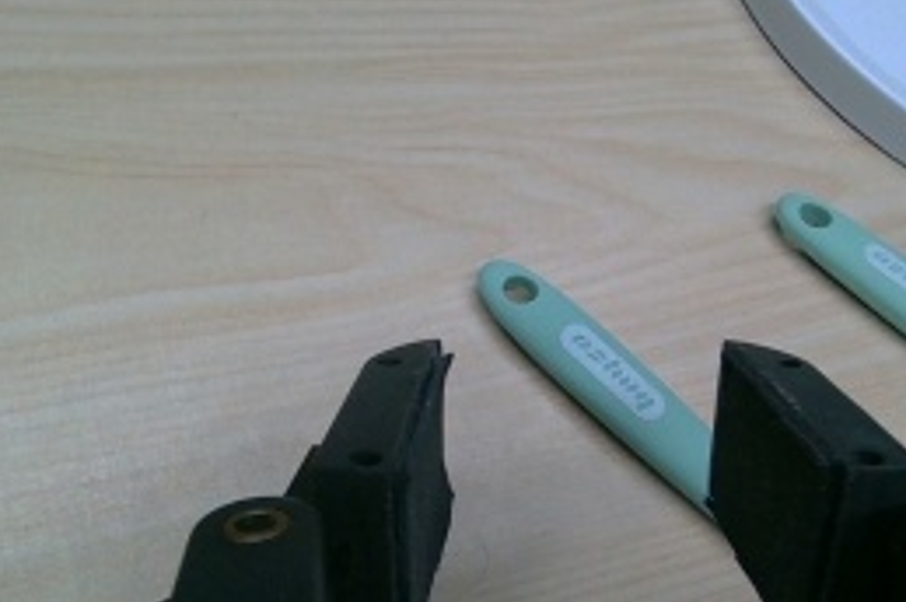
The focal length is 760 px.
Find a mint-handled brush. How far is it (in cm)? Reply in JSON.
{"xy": [883, 278], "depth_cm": 17.2}
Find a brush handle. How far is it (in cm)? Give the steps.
Position in the image: (571, 344)
Edge pixels: (582, 405), (628, 353)
Size in the image = sqrt((628 - 582)**2 + (405 - 353)**2) = 69 px
Real size ~ 1.4 cm
Depth = focal length * real size / size in the image = 760 * 1.4 / 69 = 15.4 cm
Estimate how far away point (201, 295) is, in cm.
14.2
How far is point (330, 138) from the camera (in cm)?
16.7
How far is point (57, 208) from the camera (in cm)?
14.4
